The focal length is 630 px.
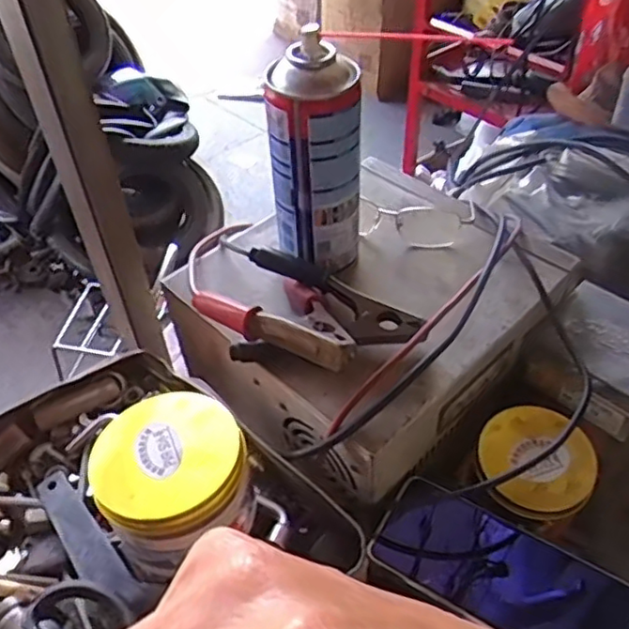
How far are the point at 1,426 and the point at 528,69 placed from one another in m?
0.848

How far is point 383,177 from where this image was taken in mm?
593

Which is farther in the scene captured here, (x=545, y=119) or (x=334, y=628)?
(x=545, y=119)

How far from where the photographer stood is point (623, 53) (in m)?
0.702

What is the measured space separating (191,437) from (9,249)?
1973 mm

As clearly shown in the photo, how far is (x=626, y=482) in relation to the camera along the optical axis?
1.759 ft

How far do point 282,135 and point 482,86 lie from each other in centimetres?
72.5

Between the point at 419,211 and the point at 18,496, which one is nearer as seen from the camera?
the point at 18,496

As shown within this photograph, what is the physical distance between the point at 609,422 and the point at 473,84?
0.746 meters

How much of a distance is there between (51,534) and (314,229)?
0.265 m

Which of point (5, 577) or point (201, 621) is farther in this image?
point (5, 577)

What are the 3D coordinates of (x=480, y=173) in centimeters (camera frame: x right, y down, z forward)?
(21.4, -18.2, 81.2)

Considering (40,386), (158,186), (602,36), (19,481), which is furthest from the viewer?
(158,186)

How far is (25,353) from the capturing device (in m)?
1.844

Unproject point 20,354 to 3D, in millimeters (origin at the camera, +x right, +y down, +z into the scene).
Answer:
(-844, 114, 1843)

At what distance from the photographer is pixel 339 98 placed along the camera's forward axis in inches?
15.65

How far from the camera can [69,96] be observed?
15.74 inches

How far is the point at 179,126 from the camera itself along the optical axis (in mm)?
1993

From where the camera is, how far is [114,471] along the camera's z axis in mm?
337

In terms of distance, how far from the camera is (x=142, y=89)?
2017mm

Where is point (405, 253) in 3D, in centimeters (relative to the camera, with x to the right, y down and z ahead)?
(7.5, -5.0, 52.5)

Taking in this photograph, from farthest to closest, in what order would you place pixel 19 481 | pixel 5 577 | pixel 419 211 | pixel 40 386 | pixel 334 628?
pixel 40 386 → pixel 419 211 → pixel 19 481 → pixel 5 577 → pixel 334 628

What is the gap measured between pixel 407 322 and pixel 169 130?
5.681ft
